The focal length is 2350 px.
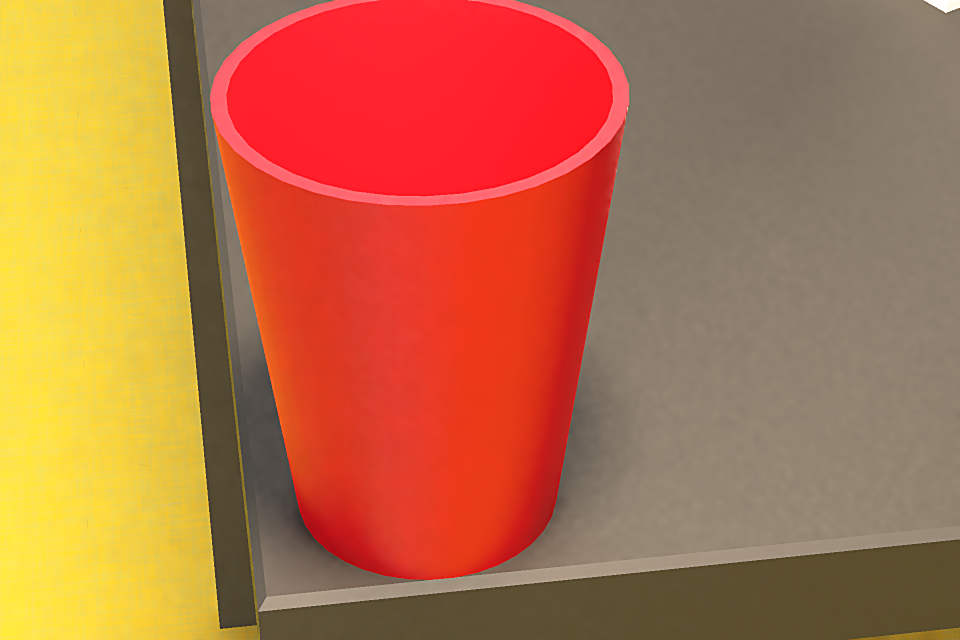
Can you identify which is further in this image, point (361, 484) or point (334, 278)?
point (361, 484)

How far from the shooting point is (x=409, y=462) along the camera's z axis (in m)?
0.458

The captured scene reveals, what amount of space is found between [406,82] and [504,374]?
72 millimetres

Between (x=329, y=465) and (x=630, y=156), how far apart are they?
17.6cm

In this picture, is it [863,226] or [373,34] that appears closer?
[373,34]

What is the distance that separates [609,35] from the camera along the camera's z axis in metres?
0.664

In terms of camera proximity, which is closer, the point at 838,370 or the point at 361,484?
the point at 361,484

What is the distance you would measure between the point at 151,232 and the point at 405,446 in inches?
63.03

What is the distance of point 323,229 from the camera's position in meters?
0.422

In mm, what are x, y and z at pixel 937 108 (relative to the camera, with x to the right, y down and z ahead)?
(123, -57, 632)

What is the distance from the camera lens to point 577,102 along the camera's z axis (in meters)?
0.466

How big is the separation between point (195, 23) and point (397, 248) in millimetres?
272

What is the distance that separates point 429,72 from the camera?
483mm

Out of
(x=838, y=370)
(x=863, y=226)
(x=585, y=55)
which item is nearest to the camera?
(x=585, y=55)

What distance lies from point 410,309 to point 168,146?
174.1 centimetres

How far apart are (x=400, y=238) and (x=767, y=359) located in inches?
5.87

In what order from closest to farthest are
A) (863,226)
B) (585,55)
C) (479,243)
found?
(479,243)
(585,55)
(863,226)

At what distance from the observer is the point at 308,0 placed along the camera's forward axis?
68.1 cm

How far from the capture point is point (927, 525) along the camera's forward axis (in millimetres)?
496

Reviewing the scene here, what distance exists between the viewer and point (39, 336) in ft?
6.264

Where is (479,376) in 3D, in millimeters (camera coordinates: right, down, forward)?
(0, 11, 445)

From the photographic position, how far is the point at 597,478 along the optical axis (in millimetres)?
508

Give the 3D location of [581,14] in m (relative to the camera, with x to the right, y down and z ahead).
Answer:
(0.029, -0.088, 0.674)
